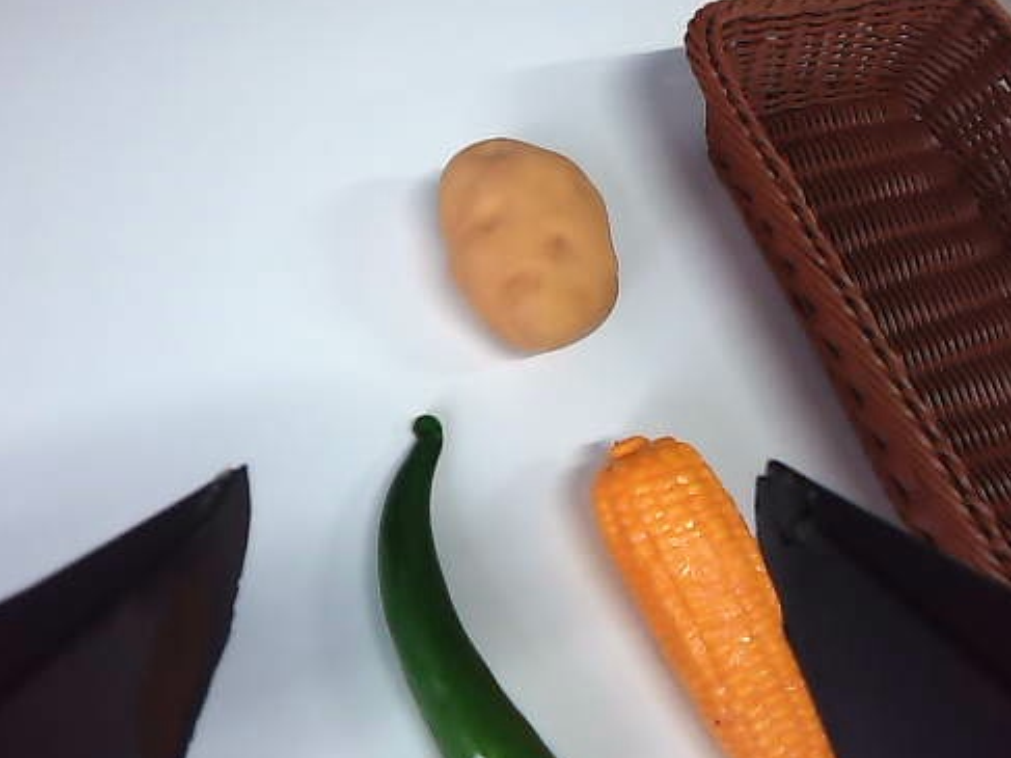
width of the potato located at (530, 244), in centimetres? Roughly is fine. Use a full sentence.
A grasp on the potato located at (530, 244) requires a jaw opening of about 7 cm.
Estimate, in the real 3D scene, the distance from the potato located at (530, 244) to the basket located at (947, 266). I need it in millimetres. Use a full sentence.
The straight-line distance between the potato located at (530, 244) and the basket located at (947, 266) is 225 mm.
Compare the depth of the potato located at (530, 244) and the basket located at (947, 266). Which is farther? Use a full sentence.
Seen from the camera, of the potato located at (530, 244) and the basket located at (947, 266) the further one is the basket.
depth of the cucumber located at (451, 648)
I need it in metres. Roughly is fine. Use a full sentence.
Relative to the camera, the cucumber located at (451, 648) sits at a depth of 0.29 m.
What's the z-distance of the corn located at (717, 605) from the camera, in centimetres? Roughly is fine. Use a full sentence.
Relative to the camera, the corn located at (717, 605) sits at a depth of 30 cm.
